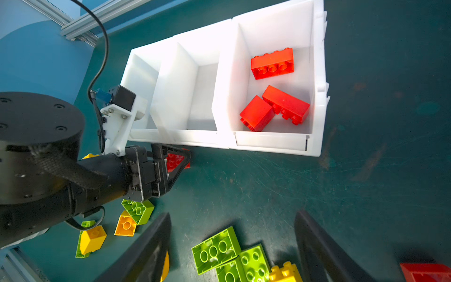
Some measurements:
Approaching the yellow lego seen at column 93, row 236 to sweep it over to the green brick seen at column 219, row 249: come at it from the left or right, in camera terms? Format: JSON

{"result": "left"}

Would swinging the camera left bring the yellow lego seen at column 93, row 236 closer to the middle of the image? Format: JSON

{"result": "yes"}

If the only one of the yellow lego seen at column 93, row 236 and the green brick seen at column 219, row 249 left unmoved is the one nearest the lens, is the green brick seen at column 219, row 249 left unmoved? Format: JSON

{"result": "yes"}

Adding atmospheric haze in post, where far objects fade toward gray, which of the yellow lego seen at column 93, row 236 or the green brick seen at column 219, row 249 would fade more toward gray? Format: JSON

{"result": "the yellow lego"}

